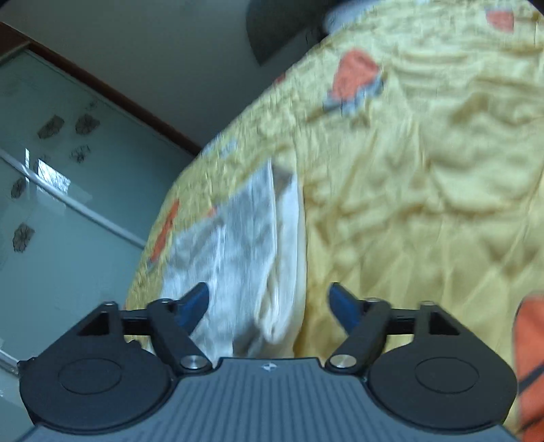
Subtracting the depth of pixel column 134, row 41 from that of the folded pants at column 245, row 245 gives -78.9 centimetres.
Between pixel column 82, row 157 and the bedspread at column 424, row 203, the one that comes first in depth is the bedspread at column 424, row 203.
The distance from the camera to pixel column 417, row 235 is 15.3 centimetres.
